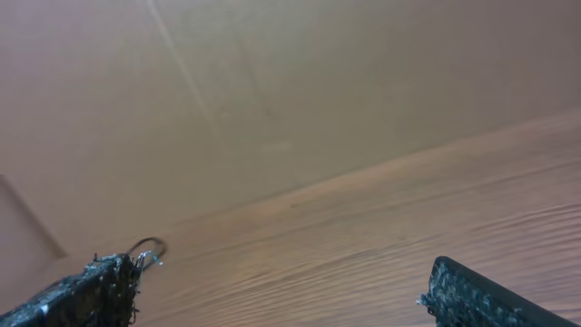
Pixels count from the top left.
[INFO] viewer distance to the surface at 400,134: 0.603 m
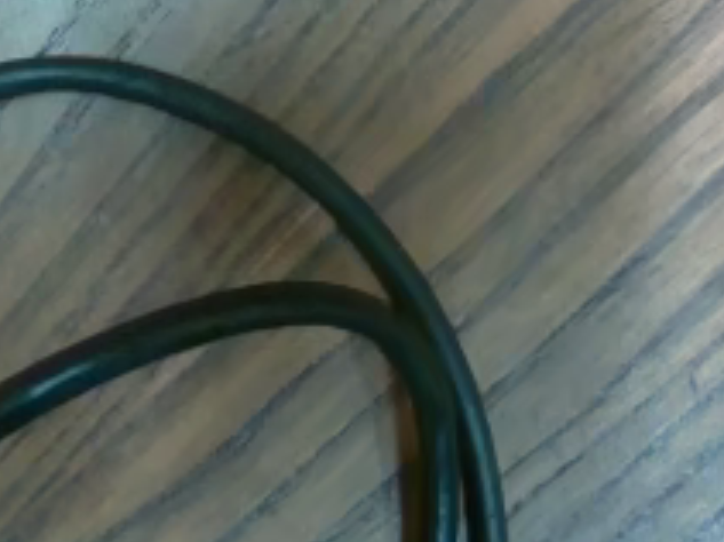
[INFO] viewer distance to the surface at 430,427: 0.146 m
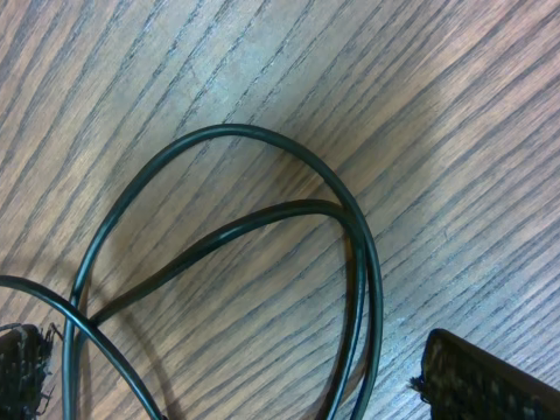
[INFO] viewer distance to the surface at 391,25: 0.127 m
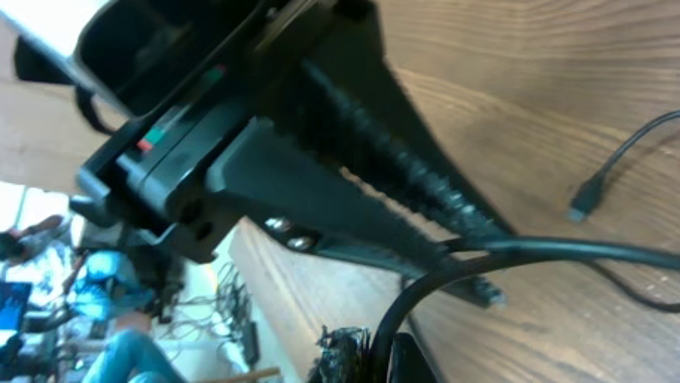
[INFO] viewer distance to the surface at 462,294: 0.129 m
